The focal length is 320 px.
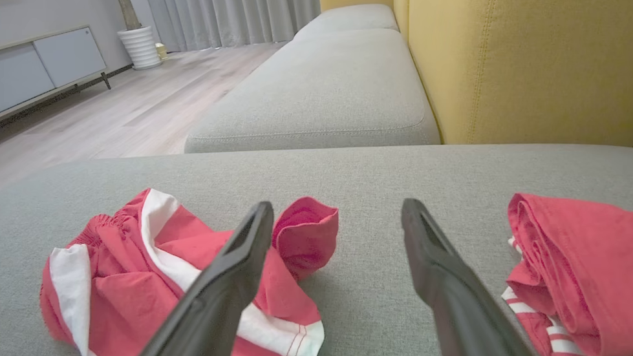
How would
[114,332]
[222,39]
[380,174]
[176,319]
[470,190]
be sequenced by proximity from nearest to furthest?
[176,319] → [114,332] → [470,190] → [380,174] → [222,39]

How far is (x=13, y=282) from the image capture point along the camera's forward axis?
32.5 cm

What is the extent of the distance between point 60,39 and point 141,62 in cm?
103.0

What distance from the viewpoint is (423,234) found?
0.088 meters

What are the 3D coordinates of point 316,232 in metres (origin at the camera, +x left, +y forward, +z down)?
(0.000, 0.208, 0.036)

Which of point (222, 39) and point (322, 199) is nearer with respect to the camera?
point (322, 199)

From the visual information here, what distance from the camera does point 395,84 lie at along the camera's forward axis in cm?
77.8

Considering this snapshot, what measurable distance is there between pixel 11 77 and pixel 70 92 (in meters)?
0.830

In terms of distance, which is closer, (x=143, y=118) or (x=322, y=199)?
(x=322, y=199)

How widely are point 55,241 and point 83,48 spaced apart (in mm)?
2797

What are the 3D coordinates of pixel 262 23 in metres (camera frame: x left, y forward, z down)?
(0.615, 3.682, -1.758)

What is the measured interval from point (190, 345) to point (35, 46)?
9.576ft

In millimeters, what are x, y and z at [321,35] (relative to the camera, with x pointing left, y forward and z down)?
(-23, 1399, -620)

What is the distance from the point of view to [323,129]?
25.32 inches

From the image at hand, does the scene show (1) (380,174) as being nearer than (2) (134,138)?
Yes

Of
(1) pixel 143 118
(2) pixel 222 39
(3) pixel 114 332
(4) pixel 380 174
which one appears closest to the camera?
(3) pixel 114 332

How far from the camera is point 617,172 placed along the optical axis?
34.7cm

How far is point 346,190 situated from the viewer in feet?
1.207

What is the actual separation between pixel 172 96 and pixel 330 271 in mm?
2362

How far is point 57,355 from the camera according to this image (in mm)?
250

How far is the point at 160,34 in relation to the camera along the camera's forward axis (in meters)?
3.960

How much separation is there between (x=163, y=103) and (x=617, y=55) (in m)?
2.301

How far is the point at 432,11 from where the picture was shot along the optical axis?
79.9 centimetres
